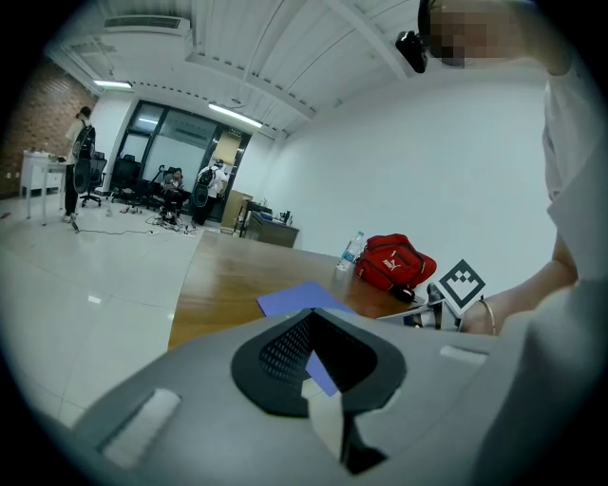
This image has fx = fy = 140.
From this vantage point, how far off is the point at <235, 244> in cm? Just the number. 50.9
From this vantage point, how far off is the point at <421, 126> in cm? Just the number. 75.4
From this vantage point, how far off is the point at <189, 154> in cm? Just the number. 261.6
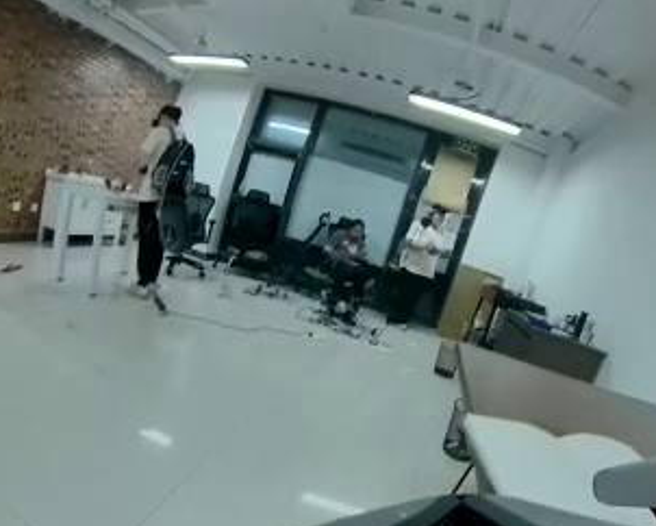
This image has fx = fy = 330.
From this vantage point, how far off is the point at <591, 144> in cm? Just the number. 253.8
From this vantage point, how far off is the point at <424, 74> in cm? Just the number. 352.4
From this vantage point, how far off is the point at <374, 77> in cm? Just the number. 404.0
